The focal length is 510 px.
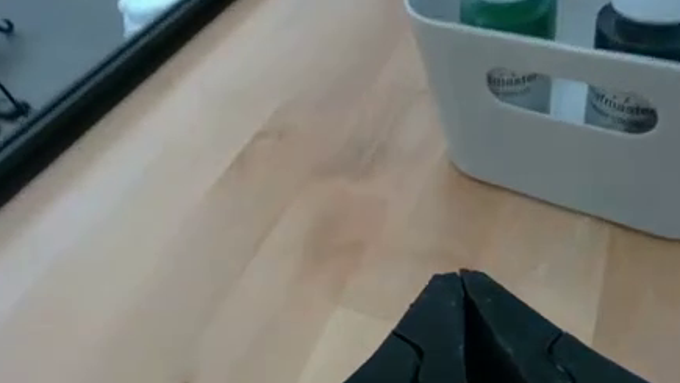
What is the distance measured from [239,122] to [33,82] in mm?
2500

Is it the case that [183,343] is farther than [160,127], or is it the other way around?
[160,127]

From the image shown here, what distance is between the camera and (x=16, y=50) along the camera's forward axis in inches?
105.52

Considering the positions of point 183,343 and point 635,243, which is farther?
point 183,343

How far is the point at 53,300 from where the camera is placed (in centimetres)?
24.6

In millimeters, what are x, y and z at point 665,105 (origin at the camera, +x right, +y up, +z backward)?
(101, 27, -145)

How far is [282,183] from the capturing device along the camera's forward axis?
26.2 centimetres

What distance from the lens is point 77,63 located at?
2.44 meters

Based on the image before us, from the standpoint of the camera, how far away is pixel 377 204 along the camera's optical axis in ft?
0.78

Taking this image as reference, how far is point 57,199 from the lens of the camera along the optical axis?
0.982ft

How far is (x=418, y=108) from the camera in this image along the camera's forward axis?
0.28 m

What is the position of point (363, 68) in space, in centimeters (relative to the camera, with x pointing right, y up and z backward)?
(1.6, 7.7, -31.8)

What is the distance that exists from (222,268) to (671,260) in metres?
0.19

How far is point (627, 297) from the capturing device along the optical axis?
0.566 ft

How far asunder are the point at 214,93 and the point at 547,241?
0.758 ft

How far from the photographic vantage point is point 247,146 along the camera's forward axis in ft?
0.95

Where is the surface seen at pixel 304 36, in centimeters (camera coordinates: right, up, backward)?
(-2.4, 10.9, -36.2)

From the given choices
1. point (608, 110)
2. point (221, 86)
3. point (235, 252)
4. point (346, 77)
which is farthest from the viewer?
point (221, 86)

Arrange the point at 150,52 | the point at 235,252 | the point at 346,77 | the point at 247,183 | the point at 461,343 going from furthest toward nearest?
the point at 150,52, the point at 346,77, the point at 247,183, the point at 235,252, the point at 461,343

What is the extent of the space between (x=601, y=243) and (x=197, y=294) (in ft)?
0.56

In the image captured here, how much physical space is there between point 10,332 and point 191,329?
0.09m

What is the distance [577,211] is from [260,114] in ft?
0.62

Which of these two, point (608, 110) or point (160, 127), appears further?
point (160, 127)
